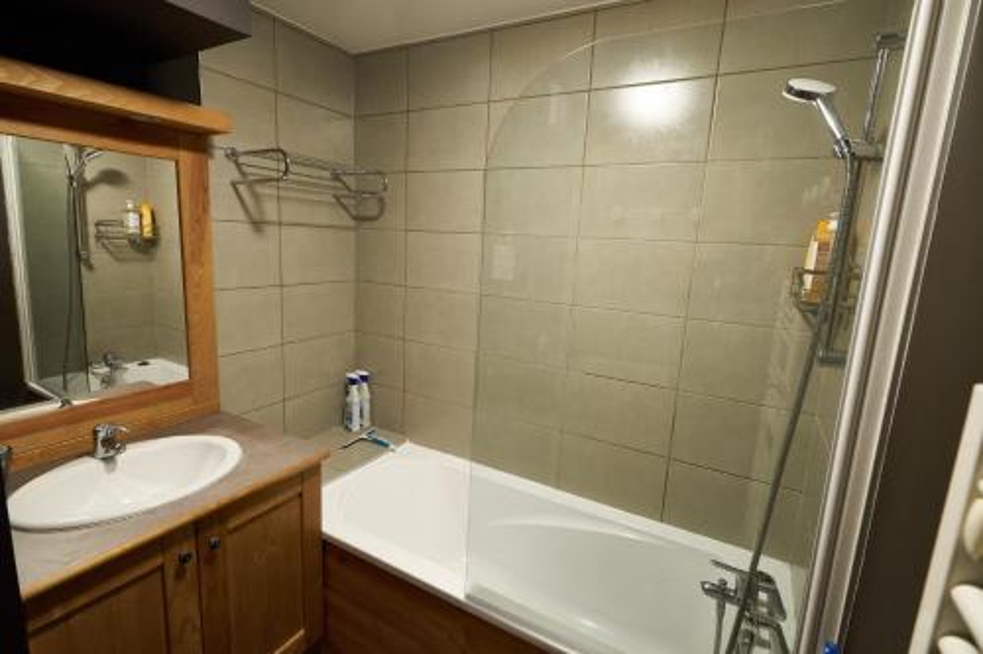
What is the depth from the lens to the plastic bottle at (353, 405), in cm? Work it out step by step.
Edges: (352, 371), (352, 432)
Real size parallel to the image plane ≈ 30.1 cm
Apparent size = 432 - 371 = 61 px
Focal length ≈ 450 px
Depth = focal length * real size / apparent size = 450 * 30.1 / 61 = 222.0 cm
